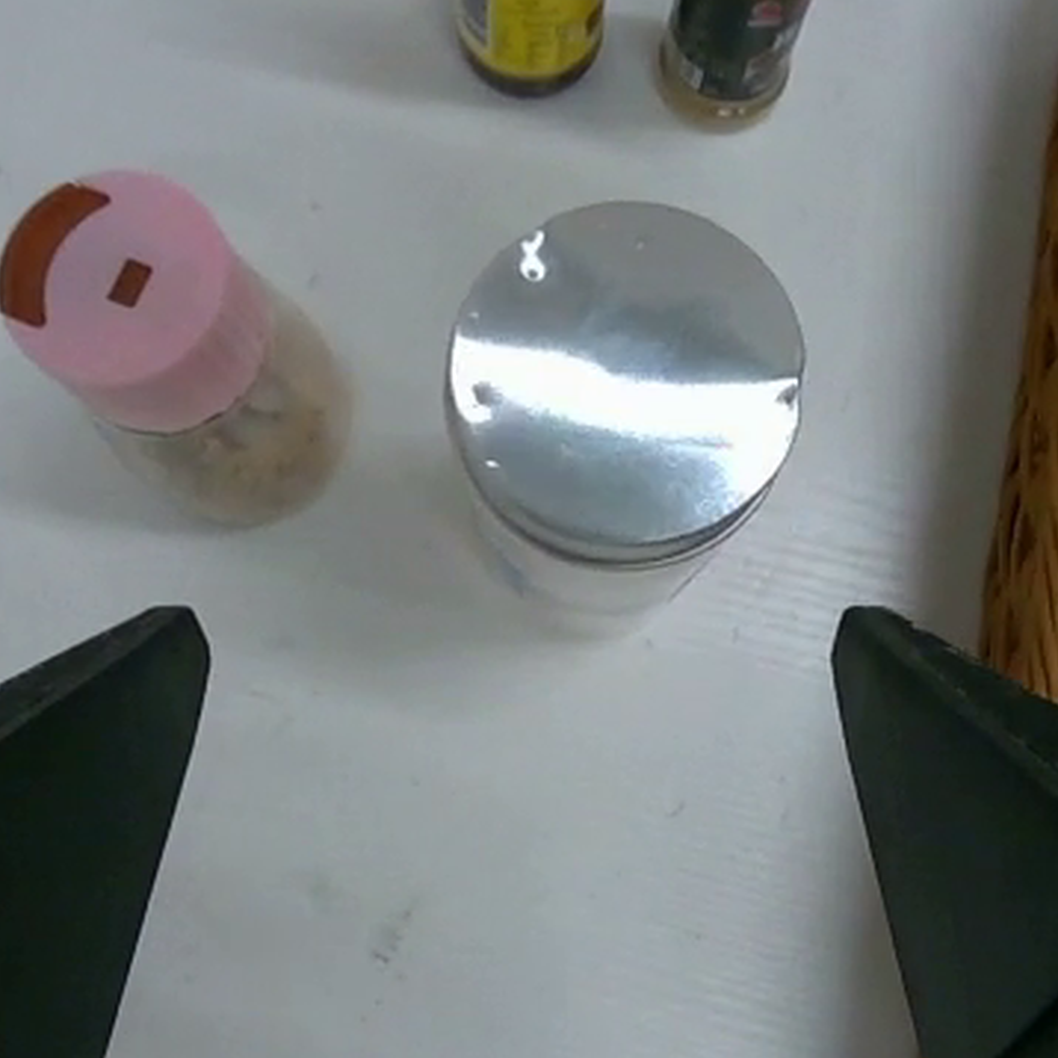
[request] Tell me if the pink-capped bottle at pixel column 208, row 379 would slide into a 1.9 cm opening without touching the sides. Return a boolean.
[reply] false
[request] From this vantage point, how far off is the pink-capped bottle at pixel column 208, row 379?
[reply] roughly 24.0 cm
